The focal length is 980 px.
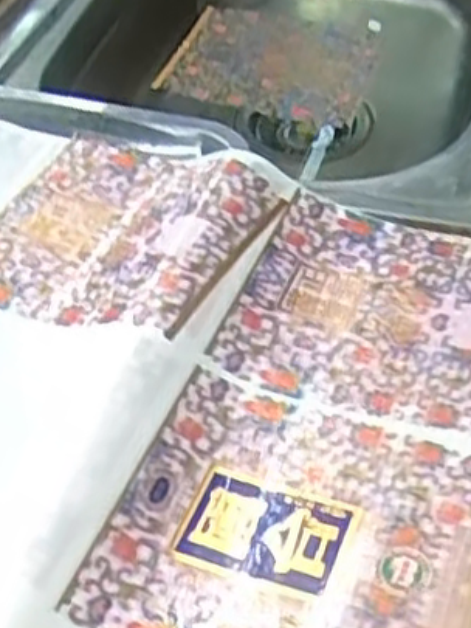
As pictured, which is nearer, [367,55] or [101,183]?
[101,183]

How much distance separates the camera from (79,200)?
1.768ft

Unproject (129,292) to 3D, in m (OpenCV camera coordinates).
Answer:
(-0.049, -0.010, 0.461)

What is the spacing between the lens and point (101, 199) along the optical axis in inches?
21.11

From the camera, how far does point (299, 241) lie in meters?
0.504

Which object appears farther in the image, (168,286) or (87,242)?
(87,242)

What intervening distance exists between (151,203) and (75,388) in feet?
0.454

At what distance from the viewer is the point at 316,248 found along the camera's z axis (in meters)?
0.505

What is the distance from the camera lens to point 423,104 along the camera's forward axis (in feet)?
2.340

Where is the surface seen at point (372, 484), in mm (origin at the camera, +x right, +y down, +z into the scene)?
(56, 70, 397)

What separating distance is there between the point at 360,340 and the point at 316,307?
0.029 m

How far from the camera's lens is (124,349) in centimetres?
42.8

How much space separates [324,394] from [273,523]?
0.071 m

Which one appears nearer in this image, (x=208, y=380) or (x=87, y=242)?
(x=208, y=380)

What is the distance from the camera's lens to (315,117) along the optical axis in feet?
2.330

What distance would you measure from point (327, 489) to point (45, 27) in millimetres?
434

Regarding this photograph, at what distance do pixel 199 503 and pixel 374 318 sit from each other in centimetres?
13.1

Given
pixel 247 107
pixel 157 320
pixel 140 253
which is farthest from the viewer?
pixel 247 107

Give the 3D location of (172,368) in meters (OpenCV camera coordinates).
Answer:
(-0.027, 0.024, 0.428)

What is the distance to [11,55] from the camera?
68.1 cm

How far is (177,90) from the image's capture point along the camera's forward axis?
0.716 meters

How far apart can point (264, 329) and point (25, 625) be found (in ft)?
0.587

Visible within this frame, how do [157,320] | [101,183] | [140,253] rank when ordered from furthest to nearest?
[101,183]
[140,253]
[157,320]
